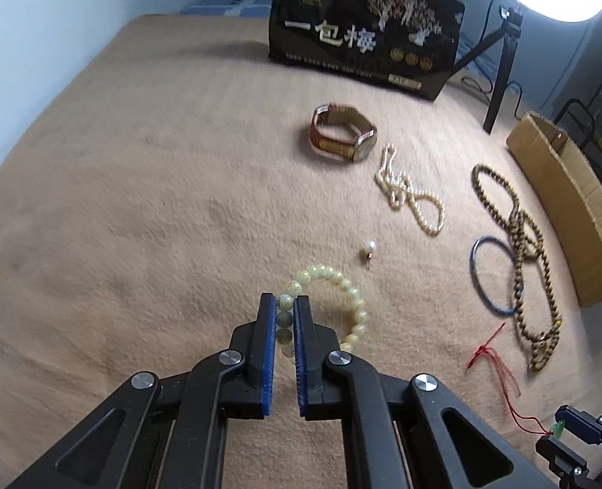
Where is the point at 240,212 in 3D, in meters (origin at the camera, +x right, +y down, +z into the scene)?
(-0.040, -0.021, 0.184)

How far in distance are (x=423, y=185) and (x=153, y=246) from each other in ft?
0.716

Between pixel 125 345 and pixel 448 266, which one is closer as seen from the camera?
pixel 125 345

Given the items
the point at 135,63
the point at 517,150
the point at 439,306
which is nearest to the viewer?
the point at 439,306

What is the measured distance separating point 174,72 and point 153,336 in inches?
11.38

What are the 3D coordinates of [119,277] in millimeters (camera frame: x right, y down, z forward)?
(-112, 22, 147)

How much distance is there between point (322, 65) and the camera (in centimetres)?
29.6

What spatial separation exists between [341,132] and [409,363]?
199 millimetres

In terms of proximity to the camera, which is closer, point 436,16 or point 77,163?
point 77,163

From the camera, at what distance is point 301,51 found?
283 millimetres

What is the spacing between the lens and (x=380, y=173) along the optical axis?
0.222m

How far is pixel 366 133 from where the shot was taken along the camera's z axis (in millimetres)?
216

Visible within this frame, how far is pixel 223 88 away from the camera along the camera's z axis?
0.826ft

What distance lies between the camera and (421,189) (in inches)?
8.78

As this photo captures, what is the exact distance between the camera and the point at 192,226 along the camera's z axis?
0.173 m

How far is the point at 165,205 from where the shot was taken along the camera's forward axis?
17.6 cm

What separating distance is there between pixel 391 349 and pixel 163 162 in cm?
20.9

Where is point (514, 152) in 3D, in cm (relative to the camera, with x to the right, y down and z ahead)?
(30.1, -12.1, 29.1)

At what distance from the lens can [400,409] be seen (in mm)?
65

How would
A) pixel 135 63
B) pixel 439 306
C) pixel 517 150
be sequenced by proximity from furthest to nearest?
pixel 517 150, pixel 135 63, pixel 439 306

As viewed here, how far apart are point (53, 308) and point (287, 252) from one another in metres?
0.164

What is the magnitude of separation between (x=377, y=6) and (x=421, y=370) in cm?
36.6

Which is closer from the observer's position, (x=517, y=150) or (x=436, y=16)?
(x=436, y=16)
